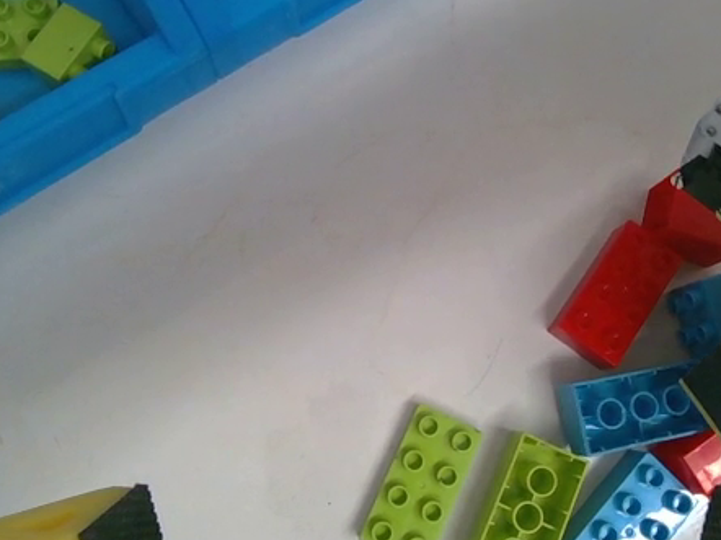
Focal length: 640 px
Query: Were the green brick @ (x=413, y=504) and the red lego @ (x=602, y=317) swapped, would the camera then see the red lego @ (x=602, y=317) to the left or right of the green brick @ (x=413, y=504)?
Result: left
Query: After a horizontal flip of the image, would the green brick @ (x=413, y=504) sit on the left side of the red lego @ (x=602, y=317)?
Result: no
